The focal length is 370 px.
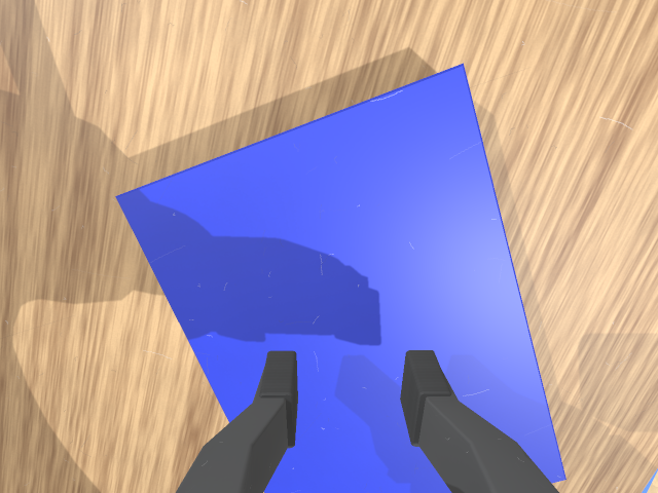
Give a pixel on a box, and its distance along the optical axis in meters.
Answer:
(353, 282), 0.145 meters

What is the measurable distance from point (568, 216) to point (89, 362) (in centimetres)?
23.8

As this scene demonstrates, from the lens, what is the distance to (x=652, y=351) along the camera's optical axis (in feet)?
0.588

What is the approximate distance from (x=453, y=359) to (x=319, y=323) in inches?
2.26

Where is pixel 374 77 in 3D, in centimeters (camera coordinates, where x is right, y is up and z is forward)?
(1.9, 6.8, 15.1)

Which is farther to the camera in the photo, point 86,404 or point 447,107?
point 86,404

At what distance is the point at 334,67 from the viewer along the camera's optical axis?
0.150 meters

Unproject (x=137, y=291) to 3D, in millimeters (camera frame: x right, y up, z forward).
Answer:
(-91, -21, 178)

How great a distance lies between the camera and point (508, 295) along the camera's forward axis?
14.5 centimetres

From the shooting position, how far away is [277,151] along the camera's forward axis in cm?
13.3

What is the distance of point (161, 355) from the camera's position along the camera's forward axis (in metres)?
0.187

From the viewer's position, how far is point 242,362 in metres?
0.156

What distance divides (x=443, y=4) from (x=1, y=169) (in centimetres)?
19.9

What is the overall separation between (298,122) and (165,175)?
6.3 centimetres

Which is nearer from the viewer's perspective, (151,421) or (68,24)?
(68,24)

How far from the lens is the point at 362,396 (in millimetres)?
159

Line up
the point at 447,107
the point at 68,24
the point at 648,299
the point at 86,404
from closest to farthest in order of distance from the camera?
the point at 447,107 < the point at 68,24 < the point at 648,299 < the point at 86,404

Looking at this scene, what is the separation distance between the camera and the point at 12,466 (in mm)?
207
